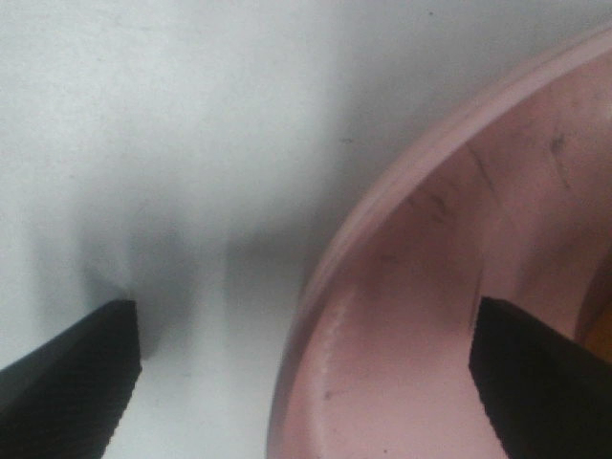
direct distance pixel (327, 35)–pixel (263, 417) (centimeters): 10.1
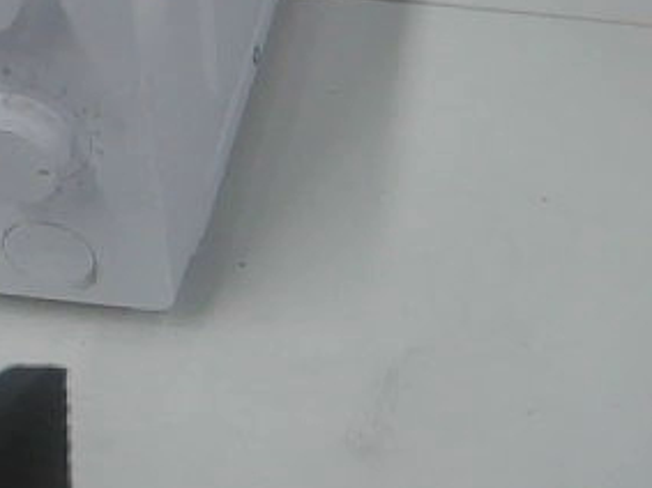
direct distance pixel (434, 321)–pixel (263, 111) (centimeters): 15.5
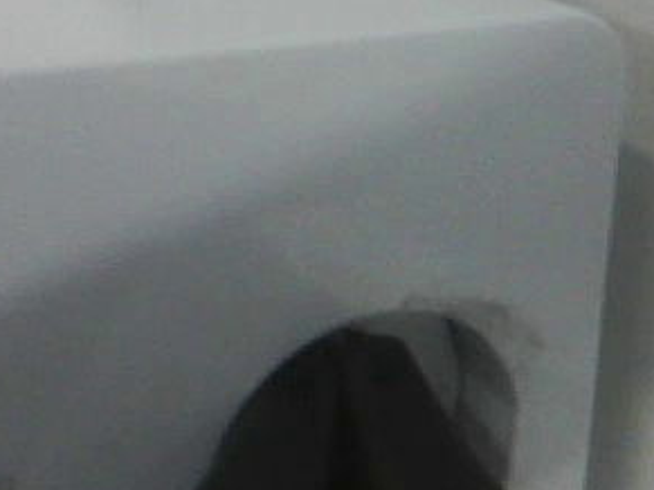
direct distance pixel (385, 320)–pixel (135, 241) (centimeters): 2.8
